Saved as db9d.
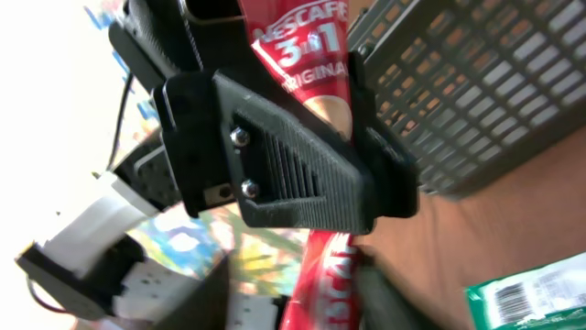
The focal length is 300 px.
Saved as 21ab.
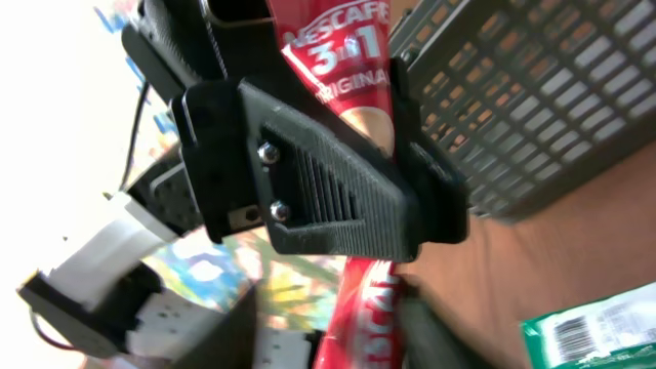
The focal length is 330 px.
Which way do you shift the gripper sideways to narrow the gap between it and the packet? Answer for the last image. right
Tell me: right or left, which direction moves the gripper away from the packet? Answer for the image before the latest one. left
